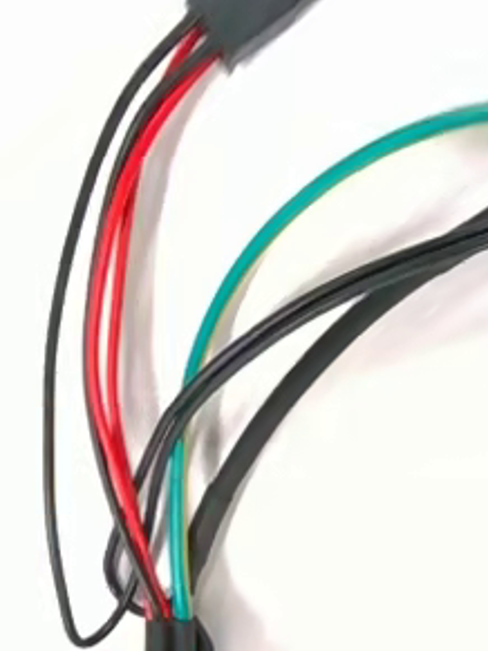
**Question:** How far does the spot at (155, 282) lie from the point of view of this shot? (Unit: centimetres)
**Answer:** 16.3

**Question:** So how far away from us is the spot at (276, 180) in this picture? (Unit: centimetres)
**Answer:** 15.8

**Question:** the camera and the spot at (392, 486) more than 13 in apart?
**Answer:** No.

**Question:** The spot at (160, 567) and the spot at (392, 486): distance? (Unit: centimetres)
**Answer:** 4.7

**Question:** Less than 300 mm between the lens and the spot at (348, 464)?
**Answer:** Yes.

